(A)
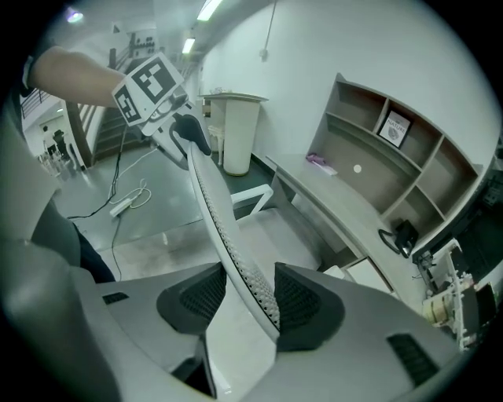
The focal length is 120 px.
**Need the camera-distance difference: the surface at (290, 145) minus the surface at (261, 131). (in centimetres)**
roughly -24.4 cm

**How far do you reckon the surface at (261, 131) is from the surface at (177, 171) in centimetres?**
roughly 108.6 cm

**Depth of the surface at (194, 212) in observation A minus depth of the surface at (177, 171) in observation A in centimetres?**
roughly -30.9 cm

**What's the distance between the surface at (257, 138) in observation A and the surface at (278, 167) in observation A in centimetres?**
roughly 97.7 cm

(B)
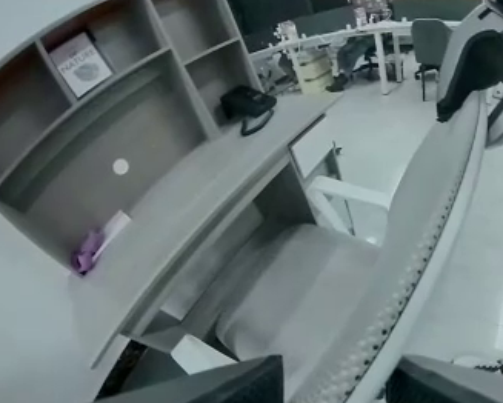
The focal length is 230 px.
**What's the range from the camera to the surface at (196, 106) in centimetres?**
roughly 84.6 cm

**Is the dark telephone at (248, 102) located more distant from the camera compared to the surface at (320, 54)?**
nope

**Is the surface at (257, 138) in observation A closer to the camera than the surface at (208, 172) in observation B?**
nope

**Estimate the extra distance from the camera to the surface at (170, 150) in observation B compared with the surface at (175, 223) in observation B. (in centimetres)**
roughly 32.2 cm

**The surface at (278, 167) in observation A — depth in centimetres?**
roughly 61.9 cm

